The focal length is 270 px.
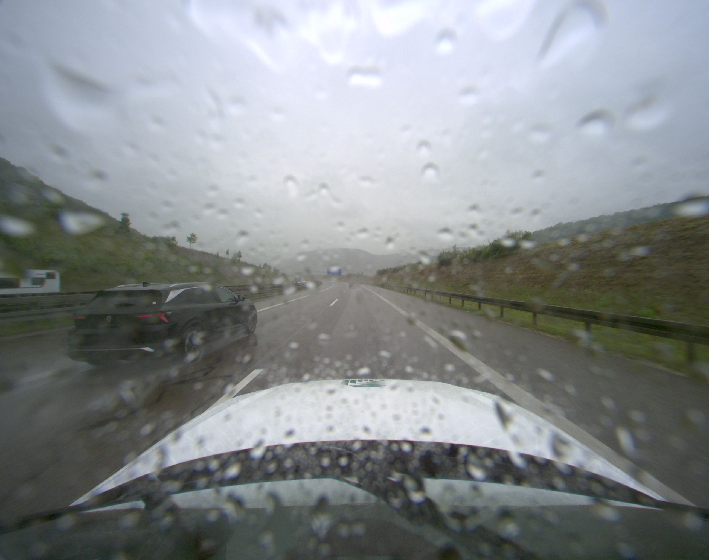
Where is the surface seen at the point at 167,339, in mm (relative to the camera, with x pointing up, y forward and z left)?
(-975, 4277, 3093)

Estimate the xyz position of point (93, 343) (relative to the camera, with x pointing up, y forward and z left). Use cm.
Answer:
(-77, 321, 321)

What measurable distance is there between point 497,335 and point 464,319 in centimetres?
299

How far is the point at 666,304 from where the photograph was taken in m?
8.54

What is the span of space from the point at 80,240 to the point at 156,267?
11.6m

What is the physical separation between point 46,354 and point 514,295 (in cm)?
1873

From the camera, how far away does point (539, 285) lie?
15.6 meters

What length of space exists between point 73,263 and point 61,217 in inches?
1045

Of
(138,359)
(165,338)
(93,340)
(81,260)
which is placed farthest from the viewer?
(81,260)

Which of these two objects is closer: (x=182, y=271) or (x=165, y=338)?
(x=165, y=338)

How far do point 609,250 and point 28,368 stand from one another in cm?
2036

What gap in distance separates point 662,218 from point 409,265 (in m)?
54.9

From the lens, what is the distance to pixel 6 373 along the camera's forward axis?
2.86 metres

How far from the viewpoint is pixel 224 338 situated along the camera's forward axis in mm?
5883

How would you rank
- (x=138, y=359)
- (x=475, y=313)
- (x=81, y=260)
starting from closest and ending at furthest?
(x=138, y=359)
(x=475, y=313)
(x=81, y=260)

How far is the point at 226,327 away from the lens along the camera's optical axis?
5894 mm

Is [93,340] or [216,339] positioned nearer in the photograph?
[93,340]

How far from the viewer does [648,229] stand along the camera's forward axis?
1386cm

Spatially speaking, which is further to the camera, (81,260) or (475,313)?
(81,260)

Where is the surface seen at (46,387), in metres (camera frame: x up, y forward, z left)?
(-1.14, 2.81, 3.31)

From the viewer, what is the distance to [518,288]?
55.6 ft

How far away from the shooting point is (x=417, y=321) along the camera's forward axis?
9.69 m

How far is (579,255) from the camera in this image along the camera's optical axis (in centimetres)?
1584
